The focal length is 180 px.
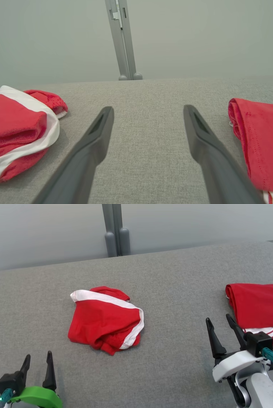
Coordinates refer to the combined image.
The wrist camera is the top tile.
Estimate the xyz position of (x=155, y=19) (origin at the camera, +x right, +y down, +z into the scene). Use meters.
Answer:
(0.071, -0.305, 0.637)

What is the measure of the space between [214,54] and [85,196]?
0.721 metres

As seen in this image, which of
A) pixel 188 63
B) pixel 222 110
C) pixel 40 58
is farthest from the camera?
pixel 40 58

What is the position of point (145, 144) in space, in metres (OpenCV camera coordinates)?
(0.013, 0.060, 0.245)

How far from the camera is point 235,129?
225 millimetres

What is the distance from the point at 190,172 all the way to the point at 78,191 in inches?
6.72

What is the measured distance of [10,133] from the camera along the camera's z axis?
21.8 cm

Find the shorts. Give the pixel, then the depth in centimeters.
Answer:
(4, 133), 21.7 centimeters

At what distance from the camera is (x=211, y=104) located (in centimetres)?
30.8

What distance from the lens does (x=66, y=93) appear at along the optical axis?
1.352 feet

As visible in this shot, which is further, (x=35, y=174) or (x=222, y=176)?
(x=35, y=174)

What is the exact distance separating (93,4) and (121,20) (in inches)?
4.47

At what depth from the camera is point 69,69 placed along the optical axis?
0.799 m

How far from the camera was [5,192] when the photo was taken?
214 mm

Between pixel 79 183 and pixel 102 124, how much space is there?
0.110 ft

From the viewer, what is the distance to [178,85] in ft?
1.262

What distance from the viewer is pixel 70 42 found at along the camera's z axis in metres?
0.726

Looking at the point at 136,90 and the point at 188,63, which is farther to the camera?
the point at 188,63
